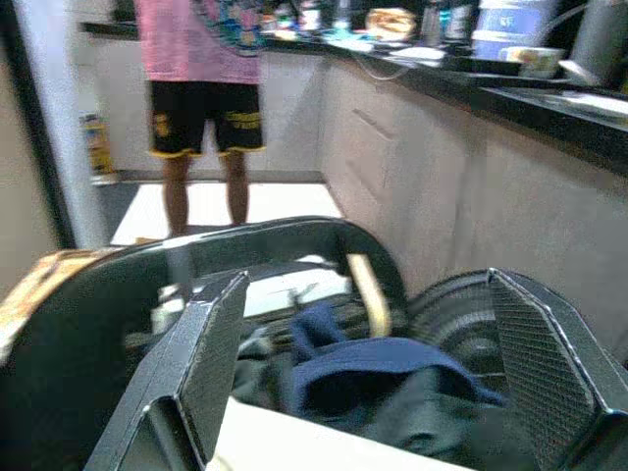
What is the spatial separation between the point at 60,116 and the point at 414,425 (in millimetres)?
1051

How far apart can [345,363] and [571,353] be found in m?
0.146

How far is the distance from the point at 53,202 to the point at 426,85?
3.169 ft

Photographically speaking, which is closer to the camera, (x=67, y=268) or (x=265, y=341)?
(x=265, y=341)

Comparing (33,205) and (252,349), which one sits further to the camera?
(33,205)

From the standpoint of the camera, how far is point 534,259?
72.7 cm

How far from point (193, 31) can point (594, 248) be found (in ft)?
3.291

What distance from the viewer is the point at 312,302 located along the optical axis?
371mm

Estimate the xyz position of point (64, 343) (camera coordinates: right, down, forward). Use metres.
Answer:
(-0.212, 0.089, 0.317)

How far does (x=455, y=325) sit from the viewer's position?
61.7cm

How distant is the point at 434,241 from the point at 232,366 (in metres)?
1.031

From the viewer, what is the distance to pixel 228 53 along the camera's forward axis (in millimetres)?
1067

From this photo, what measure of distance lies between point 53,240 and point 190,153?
0.424m

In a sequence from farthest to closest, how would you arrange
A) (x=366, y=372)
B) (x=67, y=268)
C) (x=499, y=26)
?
(x=499, y=26) > (x=67, y=268) > (x=366, y=372)

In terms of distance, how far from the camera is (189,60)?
1.028 meters

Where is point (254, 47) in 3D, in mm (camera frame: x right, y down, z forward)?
(-198, -526, 1112)

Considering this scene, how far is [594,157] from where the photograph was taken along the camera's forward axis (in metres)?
0.599

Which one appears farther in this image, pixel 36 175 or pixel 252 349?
pixel 36 175

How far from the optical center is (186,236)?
0.361m

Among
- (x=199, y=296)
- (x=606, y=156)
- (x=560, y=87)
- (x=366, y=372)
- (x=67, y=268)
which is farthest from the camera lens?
(x=560, y=87)

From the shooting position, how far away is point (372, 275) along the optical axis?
0.437 meters

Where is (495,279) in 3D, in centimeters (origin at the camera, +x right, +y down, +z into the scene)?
(4.4, 1.2, 10.4)

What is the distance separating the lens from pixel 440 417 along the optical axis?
17.9 cm
